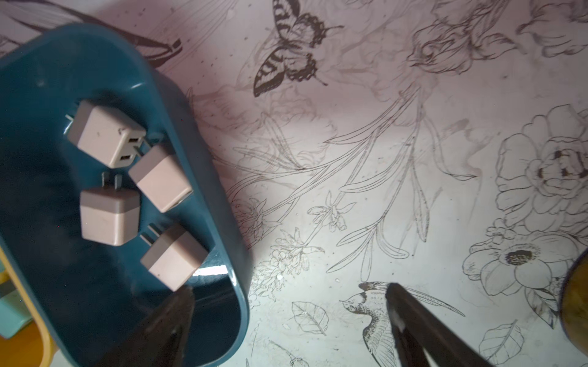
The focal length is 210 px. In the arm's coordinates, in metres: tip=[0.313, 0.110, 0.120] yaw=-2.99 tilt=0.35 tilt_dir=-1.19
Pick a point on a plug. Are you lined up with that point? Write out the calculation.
Plug: at (105, 133)
Going straight down, the gripper lands at: (300, 219)
Offset right in the image ≈ -0.168 m
Offset up in the image ≈ 0.076 m
Image right, in the arm's axes = (cos(yaw), sin(yaw)) = (cos(-2.99), sin(-2.99)) = (-0.989, -0.151)
Image up, in the arm's axes = (-sin(yaw), cos(yaw)) = (0.151, -0.989)
Move = offset right × image right + offset up × image up = -0.168 × (-0.989, -0.151) + 0.076 × (0.151, -0.989) = (0.178, -0.050) m
Target = tip + move = (0.313, 0.110) + (0.178, -0.050) = (0.491, 0.060) m
Distance to move = √(0.178² + (-0.050)²) = 0.185 m
Lined up (within 0.02 m)? 0.185 ≥ 0.02, so no
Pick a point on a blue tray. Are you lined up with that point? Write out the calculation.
Blue tray: at (95, 291)
Going straight down, the gripper lands at: (300, 219)
Offset right in the image ≈ -0.200 m
Offset up in the image ≈ -0.067 m
Image right, in the arm's axes = (cos(yaw), sin(yaw)) = (cos(-2.99), sin(-2.99)) = (-0.989, -0.151)
Image up, in the arm's axes = (-sin(yaw), cos(yaw)) = (0.151, -0.989)
Move = offset right × image right + offset up × image up = -0.200 × (-0.989, -0.151) + (-0.067) × (0.151, -0.989) = (0.188, 0.096) m
Target = tip + move = (0.313, 0.110) + (0.188, 0.096) = (0.501, 0.206) m
Distance to move = √(0.188² + 0.096²) = 0.211 m
Lined up (within 0.02 m)? 0.211 ≥ 0.02, so no
